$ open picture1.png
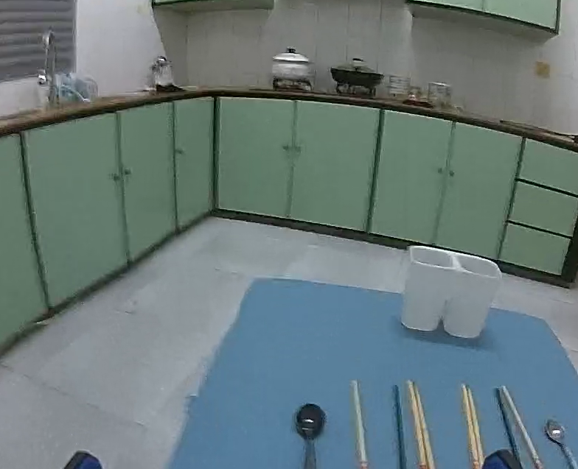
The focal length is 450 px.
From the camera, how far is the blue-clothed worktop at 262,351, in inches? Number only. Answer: 25.8
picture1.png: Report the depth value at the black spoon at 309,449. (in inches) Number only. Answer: 18.5
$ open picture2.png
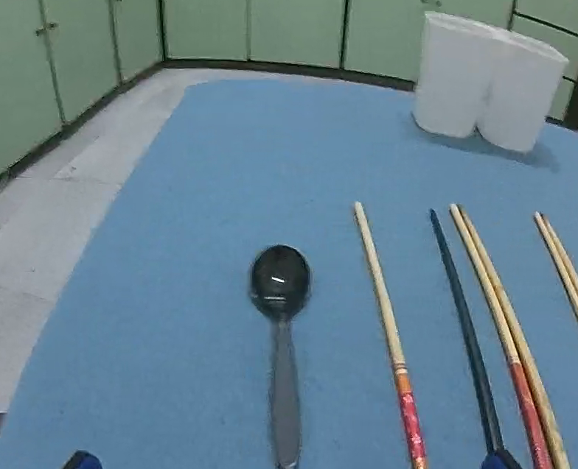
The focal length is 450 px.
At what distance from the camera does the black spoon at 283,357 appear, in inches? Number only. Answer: 9.1
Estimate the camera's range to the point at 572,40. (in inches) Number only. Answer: 66.3
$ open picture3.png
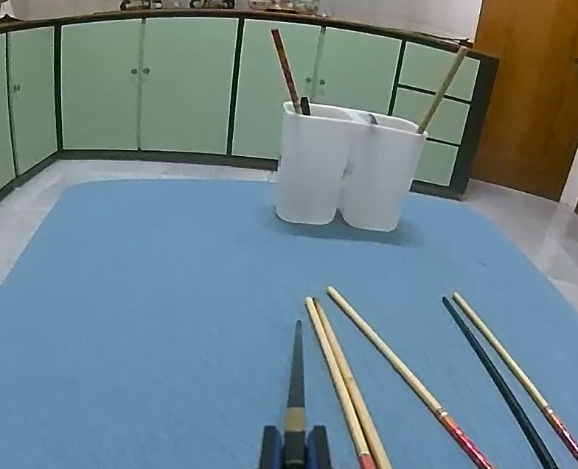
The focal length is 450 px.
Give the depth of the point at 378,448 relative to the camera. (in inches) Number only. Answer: 9.3
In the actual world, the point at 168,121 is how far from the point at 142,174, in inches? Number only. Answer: 12.5
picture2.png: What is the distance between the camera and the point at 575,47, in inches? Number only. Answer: 66.9
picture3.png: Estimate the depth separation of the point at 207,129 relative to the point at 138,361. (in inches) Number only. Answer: 76.1
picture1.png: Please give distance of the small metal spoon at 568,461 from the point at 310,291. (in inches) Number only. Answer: 21.1
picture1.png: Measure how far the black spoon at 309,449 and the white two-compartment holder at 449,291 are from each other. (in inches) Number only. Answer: 14.3
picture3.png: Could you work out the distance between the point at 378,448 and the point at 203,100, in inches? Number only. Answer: 83.5
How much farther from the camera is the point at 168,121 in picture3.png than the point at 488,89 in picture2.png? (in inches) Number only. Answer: 69.5
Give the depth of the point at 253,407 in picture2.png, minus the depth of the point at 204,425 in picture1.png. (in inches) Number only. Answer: -11.5
